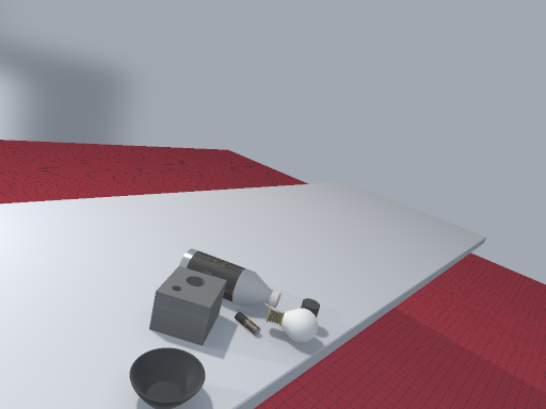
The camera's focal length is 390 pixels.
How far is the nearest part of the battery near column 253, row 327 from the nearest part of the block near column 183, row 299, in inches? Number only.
1.1
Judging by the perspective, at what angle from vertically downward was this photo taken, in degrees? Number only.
73
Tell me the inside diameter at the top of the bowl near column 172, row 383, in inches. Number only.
3.4
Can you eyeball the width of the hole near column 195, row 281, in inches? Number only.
1.2
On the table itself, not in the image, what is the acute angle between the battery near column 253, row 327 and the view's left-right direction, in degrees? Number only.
43
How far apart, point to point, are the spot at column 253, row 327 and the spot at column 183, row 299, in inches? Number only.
5.3
